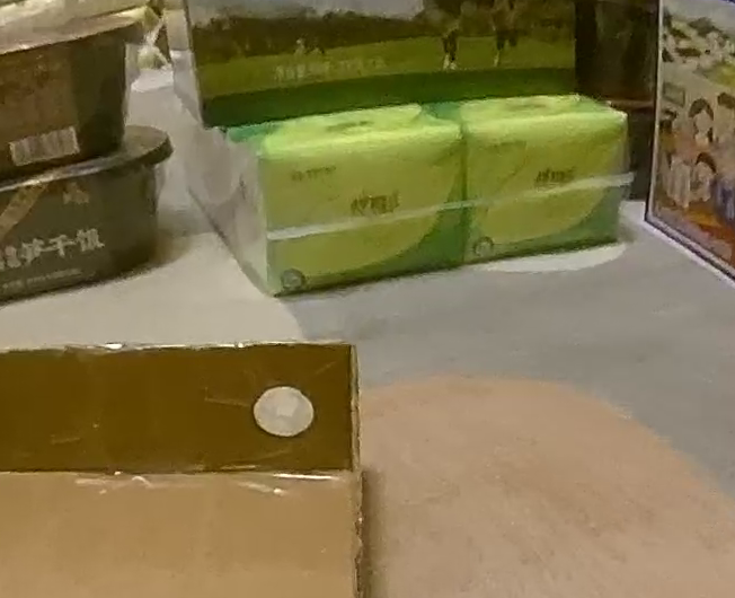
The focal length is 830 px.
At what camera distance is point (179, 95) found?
576 mm

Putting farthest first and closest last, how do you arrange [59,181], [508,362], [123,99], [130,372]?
[123,99] → [59,181] → [508,362] → [130,372]

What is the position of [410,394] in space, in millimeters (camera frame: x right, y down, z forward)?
(22, 47, 419)

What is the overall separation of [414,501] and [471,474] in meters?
0.032

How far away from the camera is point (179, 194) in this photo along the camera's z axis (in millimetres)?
651

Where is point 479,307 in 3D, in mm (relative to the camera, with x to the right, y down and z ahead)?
(67, 4, 505)

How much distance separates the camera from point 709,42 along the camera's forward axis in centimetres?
52.1

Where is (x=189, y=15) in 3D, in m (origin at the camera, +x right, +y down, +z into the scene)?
(-0.099, -0.177, 0.490)

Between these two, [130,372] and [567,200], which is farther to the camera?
[567,200]

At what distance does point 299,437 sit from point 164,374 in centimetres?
6.2

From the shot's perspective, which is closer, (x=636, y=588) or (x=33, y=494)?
(x=636, y=588)

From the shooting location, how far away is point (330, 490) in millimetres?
346

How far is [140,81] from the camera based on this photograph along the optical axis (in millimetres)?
582

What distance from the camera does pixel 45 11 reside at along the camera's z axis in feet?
3.429

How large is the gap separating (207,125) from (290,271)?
10.9 centimetres

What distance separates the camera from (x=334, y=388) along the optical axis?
1.121ft

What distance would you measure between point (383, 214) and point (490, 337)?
0.100m

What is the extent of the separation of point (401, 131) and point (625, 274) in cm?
17.5

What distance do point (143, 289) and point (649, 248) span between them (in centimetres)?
35.4

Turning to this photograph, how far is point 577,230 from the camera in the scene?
1.880 ft

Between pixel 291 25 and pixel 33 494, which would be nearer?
pixel 33 494

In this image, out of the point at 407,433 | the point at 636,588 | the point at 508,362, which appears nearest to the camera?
the point at 636,588

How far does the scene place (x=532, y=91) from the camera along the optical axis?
0.586m
